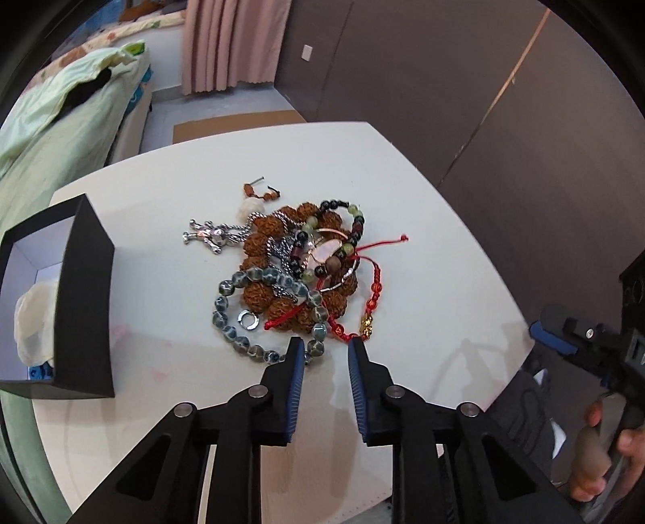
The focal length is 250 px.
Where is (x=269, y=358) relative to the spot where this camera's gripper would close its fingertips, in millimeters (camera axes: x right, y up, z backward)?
(-30, -9, -1)

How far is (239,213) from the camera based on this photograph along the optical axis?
181mm

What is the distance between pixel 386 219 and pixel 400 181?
0.07 m

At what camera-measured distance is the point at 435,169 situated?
0.59 metres

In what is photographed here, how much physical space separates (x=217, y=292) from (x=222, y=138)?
0.613 ft

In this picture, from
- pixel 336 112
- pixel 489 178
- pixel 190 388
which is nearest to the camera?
pixel 190 388

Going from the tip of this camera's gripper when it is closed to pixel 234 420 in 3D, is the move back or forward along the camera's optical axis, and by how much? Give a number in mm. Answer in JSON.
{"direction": "back", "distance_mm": 68}

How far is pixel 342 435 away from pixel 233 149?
0.872 ft

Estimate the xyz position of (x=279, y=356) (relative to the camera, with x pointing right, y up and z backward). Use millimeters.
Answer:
(-26, -44, -135)

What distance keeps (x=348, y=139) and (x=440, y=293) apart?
0.692ft

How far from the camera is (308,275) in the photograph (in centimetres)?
14.9

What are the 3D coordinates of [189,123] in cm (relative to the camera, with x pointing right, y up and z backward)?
(-68.0, 78.9, -93.1)

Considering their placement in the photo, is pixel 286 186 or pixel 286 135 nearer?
pixel 286 186

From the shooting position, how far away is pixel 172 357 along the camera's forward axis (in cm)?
12.1

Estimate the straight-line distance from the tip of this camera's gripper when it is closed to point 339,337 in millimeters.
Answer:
23

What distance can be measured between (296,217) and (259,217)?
2.7cm

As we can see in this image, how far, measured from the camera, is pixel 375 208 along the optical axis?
0.22 metres

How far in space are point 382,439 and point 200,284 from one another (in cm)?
13.7

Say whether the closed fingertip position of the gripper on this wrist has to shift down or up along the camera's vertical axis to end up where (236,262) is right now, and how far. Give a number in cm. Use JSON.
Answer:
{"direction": "up", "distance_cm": 4.7}

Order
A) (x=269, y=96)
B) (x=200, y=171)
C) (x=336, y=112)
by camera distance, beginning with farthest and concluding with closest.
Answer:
(x=269, y=96) → (x=336, y=112) → (x=200, y=171)

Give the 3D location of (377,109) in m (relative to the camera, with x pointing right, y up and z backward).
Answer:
(0.179, 0.582, -0.684)

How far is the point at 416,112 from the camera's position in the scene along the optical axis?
56.1cm

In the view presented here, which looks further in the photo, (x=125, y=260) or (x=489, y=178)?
(x=489, y=178)

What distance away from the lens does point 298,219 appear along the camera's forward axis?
172mm

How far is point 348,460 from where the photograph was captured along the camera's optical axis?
0.11 metres

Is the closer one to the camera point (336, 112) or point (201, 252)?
point (201, 252)

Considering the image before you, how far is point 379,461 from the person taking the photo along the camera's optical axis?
116mm
